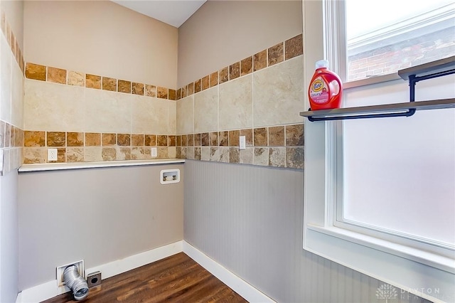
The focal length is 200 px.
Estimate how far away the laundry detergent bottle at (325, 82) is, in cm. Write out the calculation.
Opposite edges: (324, 59), (324, 109)
Real size ~ 22.2 cm
Size in the image = 109 - 59 = 50 px
Distance = focal length * real size / size in the image = 200 * 22.2 / 50 = 88.8 cm
